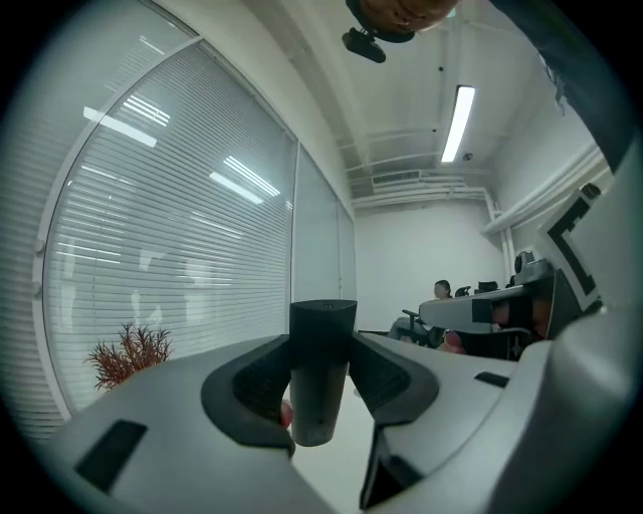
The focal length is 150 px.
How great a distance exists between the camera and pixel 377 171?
283.4 cm

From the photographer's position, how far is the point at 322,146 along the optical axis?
5.601 feet

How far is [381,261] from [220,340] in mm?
2907

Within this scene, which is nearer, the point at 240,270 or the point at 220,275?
the point at 220,275

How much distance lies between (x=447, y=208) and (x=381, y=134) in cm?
203.8

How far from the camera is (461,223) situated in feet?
8.008

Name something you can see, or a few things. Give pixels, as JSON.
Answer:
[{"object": "dark remote control", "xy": [322, 366]}]

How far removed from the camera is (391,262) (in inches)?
112.15

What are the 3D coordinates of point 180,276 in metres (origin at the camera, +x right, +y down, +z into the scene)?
(-0.485, 0.066, 0.408)

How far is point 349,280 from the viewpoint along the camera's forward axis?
236.6cm

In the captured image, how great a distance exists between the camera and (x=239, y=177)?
2.147ft

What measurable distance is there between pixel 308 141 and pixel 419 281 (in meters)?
2.911

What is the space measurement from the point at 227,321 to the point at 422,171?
11.459 feet

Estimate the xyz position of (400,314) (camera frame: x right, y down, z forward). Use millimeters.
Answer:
(1517, 1111, 2641)

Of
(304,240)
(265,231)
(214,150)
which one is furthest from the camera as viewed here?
(304,240)

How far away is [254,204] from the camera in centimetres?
74.7

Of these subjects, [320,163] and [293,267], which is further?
[320,163]

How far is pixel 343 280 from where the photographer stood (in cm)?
208.0
